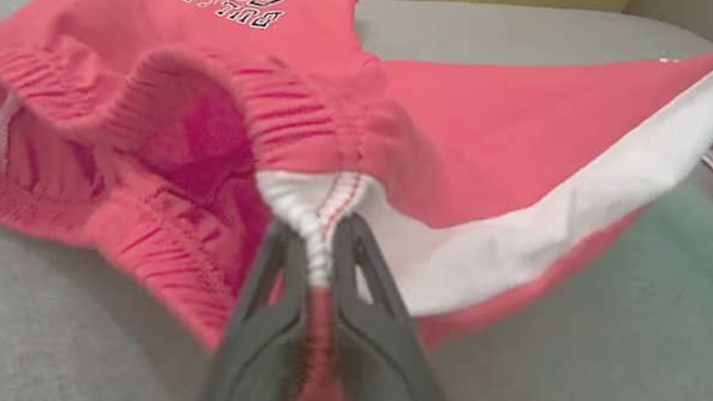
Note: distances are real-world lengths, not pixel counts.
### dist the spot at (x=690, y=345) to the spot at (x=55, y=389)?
Roughly 25.6 cm

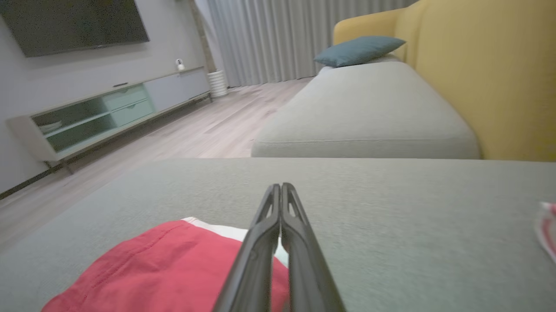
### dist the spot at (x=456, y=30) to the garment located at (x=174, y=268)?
Roughly 93.8 cm

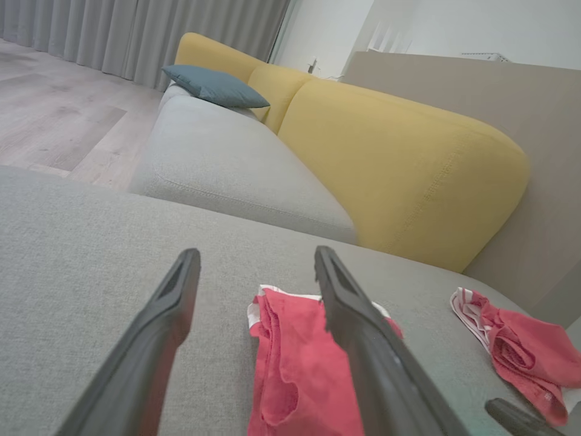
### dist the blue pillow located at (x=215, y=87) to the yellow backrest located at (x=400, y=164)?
Roughly 117.1 cm

